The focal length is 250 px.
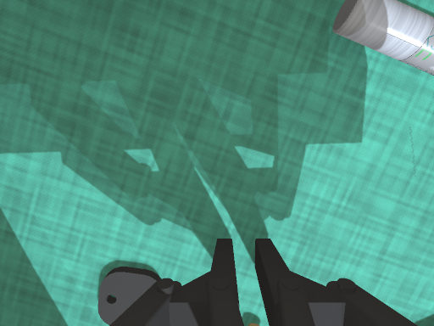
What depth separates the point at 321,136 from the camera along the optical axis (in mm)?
96

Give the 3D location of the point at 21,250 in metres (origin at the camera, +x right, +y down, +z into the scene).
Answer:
(-0.078, 0.035, 0.100)

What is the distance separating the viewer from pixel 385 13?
7.6 centimetres

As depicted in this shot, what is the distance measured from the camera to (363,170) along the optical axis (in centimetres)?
9.8

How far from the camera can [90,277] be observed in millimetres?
102

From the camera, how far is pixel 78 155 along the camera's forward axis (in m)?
0.095

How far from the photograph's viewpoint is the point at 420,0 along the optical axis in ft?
0.292

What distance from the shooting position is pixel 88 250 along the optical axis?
3.96 inches

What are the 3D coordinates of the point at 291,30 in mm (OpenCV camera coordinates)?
(26, -47, 89)

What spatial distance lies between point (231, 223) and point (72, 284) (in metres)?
0.070

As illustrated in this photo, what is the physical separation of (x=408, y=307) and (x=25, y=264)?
161mm

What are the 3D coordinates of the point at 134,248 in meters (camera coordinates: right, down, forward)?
(-0.033, 0.035, 0.101)

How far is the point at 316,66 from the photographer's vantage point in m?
0.092

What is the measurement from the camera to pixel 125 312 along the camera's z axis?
2.37 inches
